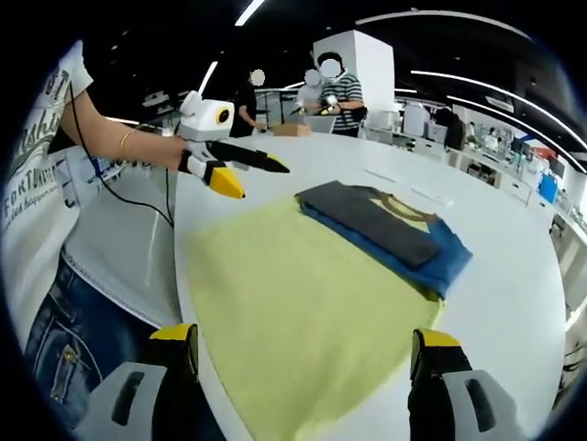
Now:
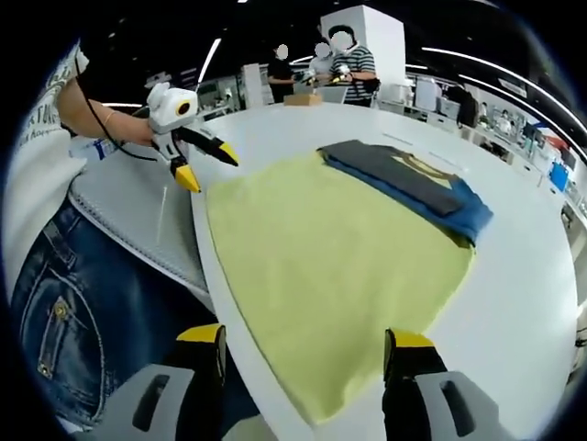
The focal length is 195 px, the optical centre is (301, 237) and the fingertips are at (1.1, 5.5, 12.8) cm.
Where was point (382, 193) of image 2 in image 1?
[353, 245]
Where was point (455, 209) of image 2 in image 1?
[429, 258]
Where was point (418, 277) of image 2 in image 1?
[377, 337]
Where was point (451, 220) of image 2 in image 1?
[422, 273]
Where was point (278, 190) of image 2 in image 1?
[252, 243]
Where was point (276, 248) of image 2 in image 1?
[245, 305]
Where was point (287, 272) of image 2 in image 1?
[253, 329]
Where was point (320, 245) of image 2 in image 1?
[285, 305]
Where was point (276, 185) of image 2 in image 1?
[251, 236]
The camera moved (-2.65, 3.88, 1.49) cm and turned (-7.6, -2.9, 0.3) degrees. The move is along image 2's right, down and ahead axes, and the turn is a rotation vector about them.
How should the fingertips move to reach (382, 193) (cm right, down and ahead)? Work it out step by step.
Match in image 1: (353, 245)
Lens distortion: too large to triangulate
Estimated depth ≈ 26.1 cm
Right of the camera ≈ 11.7 cm
Down from the camera ≈ -6.4 cm
From the fingertips = (right, down, depth) − fingertips = (11.7, -6.4, 26.1) − (1.1, 5.5, 12.8) = (10.6, -11.9, 13.3) cm
Between the fingers? no
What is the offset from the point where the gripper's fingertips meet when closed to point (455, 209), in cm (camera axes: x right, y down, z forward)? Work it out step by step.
Match in image 1: (429, 258)
Lens distortion: too large to triangulate
Estimated depth ≈ 21.7 cm
Right of the camera ≈ 22.5 cm
Down from the camera ≈ -4.1 cm
From the fingertips = (right, down, depth) − fingertips = (22.5, -4.1, 21.7) − (1.1, 5.5, 12.8) = (21.4, -9.6, 8.9) cm
Between the fingers? no
